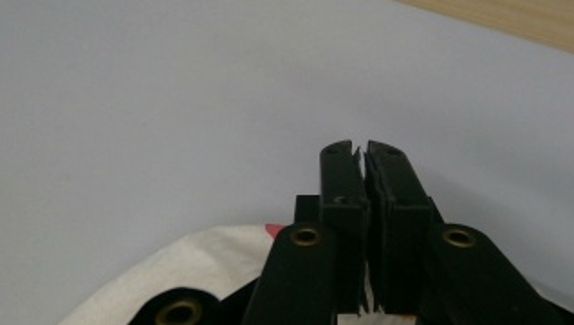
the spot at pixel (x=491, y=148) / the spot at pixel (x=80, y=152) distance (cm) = 18.8
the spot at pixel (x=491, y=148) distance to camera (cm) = 15.0
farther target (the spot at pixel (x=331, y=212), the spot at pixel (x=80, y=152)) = spot at pixel (x=80, y=152)
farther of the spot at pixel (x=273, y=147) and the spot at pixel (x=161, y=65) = spot at pixel (x=161, y=65)
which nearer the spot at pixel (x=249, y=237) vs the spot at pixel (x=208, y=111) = spot at pixel (x=249, y=237)
